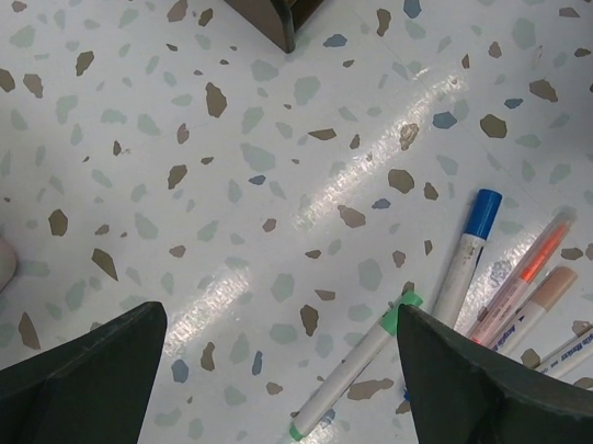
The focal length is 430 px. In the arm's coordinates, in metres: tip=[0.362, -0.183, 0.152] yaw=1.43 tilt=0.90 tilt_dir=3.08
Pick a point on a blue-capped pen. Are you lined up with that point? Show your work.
Blue-capped pen: pixel (469, 253)
Going straight down, the gripper lands at: (308, 287)
Offset right in the image ≈ 0.103 m
Offset up in the image ≈ 0.023 m
Image right, in the arm's axes = (cos(yaw), sin(yaw)) = (cos(1.43), sin(1.43)) = (0.140, 0.990)
Image up, in the arm's axes = (-sin(yaw), cos(yaw)) = (-0.990, 0.140)
Move = offset right · image right + offset up · image up = 0.103 · (0.140, 0.990) + 0.023 · (-0.990, 0.140) = (-0.008, 0.105) m
Goal = tip + move = (0.362, -0.183) + (-0.008, 0.105) = (0.354, -0.078) m
Distance to move = √((-0.008)² + 0.105²) = 0.105 m
Lined up (within 0.02 m)? 0.105 ≥ 0.02, so no
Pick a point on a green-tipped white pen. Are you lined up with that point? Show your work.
Green-tipped white pen: pixel (353, 366)
Going straight down, the gripper lands at: (308, 287)
Offset right in the image ≈ 0.030 m
Offset up in the image ≈ -0.051 m
Image right, in the arm's axes = (cos(yaw), sin(yaw)) = (cos(1.43), sin(1.43)) = (0.140, 0.990)
Image up, in the arm's axes = (-sin(yaw), cos(yaw)) = (-0.990, 0.140)
Move = offset right · image right + offset up · image up = 0.030 · (0.140, 0.990) + (-0.051) · (-0.990, 0.140) = (0.055, 0.023) m
Goal = tip + move = (0.362, -0.183) + (0.055, 0.023) = (0.417, -0.160) m
Distance to move = √(0.055² + 0.023²) = 0.060 m
Lined up (within 0.02 m)? 0.060 ≥ 0.02, so no
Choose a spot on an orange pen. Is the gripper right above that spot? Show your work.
Orange pen: pixel (526, 275)
Going straight down, the gripper lands at: (308, 287)
Offset right in the image ≈ 0.140 m
Offset up in the image ≈ 0.009 m
Image right, in the arm's axes = (cos(yaw), sin(yaw)) = (cos(1.43), sin(1.43)) = (0.140, 0.990)
Image up, in the arm's axes = (-sin(yaw), cos(yaw)) = (-0.990, 0.140)
Move = offset right · image right + offset up · image up = 0.140 · (0.140, 0.990) + 0.009 · (-0.990, 0.140) = (0.011, 0.140) m
Goal = tip + move = (0.362, -0.183) + (0.011, 0.140) = (0.373, -0.043) m
Distance to move = √(0.011² + 0.140²) = 0.140 m
Lined up (within 0.02 m)? 0.140 ≥ 0.02, so no
